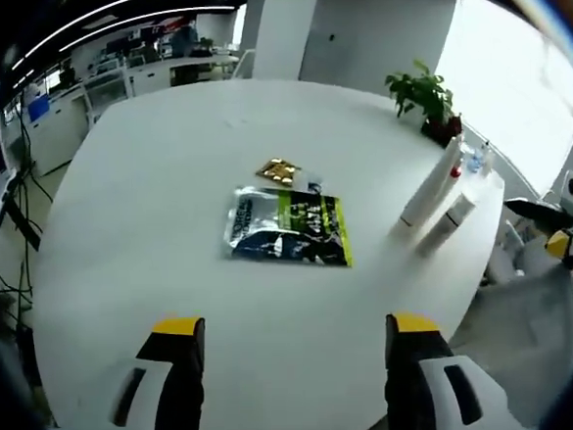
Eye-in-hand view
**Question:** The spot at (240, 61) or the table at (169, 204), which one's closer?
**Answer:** The table at (169, 204)

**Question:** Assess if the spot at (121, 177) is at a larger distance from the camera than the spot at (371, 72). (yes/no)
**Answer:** No

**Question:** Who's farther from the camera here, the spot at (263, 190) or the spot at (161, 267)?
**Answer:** The spot at (263, 190)

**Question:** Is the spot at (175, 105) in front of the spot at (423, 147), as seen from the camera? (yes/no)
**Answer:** Yes

